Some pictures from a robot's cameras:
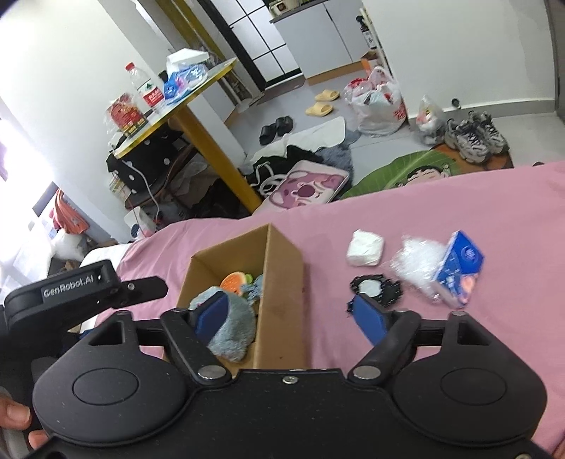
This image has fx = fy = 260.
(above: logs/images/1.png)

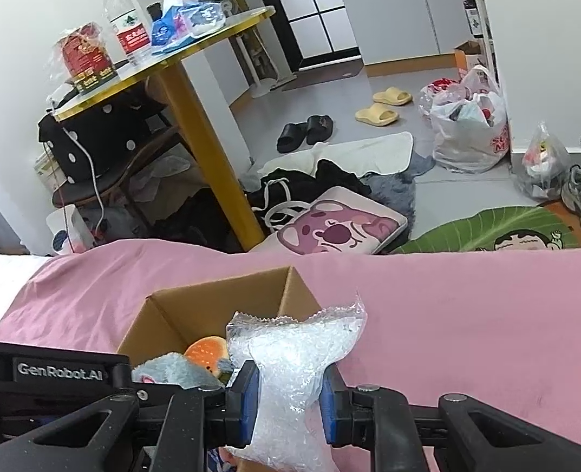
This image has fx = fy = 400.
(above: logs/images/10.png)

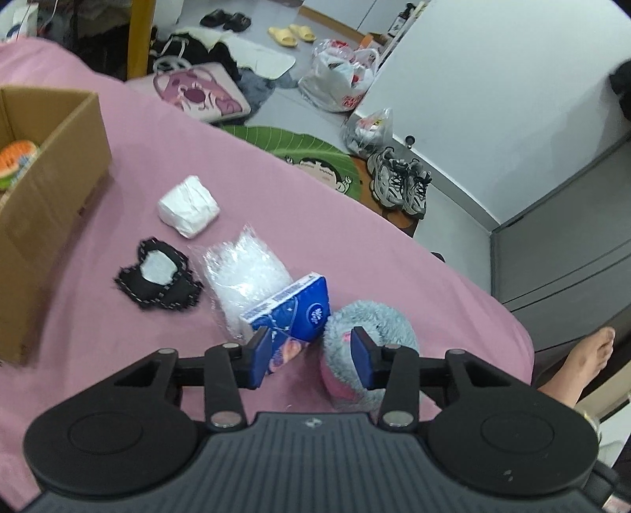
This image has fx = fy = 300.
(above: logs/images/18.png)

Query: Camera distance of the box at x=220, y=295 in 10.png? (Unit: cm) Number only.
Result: 34
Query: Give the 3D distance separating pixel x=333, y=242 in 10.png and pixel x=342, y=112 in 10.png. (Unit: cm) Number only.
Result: 121
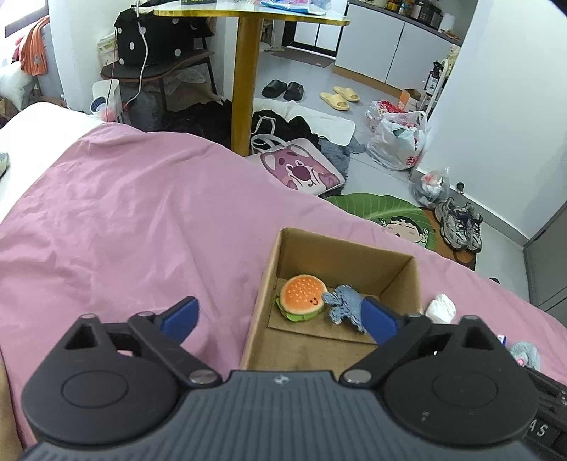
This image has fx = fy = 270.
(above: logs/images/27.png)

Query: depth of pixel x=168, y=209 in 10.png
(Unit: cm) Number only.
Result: 152
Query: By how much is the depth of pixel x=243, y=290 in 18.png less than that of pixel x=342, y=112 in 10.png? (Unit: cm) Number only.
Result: 184
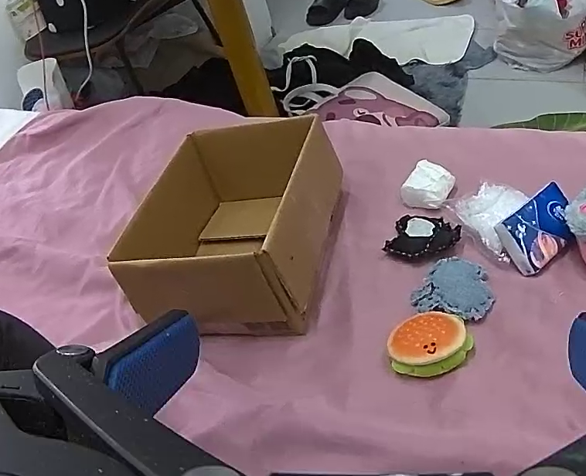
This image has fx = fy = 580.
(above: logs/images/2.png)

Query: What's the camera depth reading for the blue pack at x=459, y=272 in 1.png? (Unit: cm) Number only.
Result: 23
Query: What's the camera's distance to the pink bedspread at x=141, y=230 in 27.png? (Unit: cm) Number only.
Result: 34
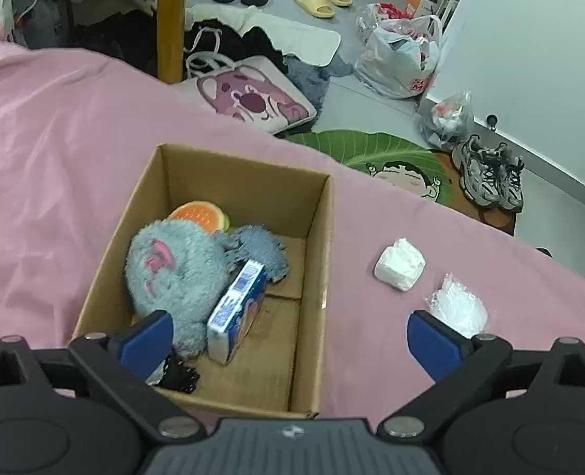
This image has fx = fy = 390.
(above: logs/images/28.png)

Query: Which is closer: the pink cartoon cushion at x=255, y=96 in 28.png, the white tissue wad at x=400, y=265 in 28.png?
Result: white tissue wad
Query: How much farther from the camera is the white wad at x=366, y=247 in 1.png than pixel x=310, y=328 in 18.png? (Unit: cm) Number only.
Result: 11
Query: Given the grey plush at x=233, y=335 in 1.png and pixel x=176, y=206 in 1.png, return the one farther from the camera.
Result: pixel x=176, y=206 in 1.png
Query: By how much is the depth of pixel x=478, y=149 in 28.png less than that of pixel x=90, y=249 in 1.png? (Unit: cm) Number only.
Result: 78
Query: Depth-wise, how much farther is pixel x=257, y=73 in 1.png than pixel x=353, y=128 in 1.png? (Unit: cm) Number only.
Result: 128
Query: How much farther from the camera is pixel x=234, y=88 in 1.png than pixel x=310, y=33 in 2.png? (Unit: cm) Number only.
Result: 70
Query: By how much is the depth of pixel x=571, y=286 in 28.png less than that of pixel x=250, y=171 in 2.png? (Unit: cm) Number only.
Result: 20
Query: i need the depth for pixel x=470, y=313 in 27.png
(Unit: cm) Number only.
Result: 33
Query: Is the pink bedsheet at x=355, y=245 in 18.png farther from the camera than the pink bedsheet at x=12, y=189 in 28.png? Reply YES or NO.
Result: NO
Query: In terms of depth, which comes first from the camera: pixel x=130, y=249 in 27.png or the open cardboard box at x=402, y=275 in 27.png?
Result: open cardboard box at x=402, y=275 in 27.png
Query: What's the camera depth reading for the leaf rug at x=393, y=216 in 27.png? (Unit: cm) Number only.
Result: 107
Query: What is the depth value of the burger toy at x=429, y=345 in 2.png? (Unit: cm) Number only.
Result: 40
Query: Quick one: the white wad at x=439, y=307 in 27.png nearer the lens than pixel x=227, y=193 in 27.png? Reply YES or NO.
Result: YES
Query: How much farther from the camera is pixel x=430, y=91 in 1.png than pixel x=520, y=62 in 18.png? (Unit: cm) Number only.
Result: 32
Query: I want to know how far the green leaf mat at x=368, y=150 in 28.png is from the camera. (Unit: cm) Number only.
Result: 115
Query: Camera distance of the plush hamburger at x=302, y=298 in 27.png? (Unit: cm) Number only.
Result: 28
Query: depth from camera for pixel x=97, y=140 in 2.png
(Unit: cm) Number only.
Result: 84
